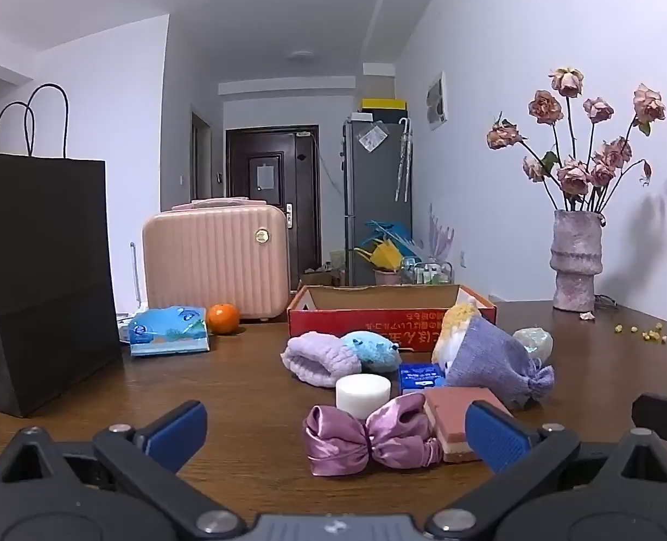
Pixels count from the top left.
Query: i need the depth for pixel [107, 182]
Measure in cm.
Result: 278.1 centimetres
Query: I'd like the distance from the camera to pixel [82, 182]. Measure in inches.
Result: 20.5 inches
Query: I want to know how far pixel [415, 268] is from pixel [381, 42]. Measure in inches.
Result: 89.9 inches
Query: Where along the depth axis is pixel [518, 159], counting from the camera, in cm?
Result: 151.5 centimetres
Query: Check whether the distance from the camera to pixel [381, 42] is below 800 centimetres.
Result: yes
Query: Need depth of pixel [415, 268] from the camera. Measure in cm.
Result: 241.0 centimetres
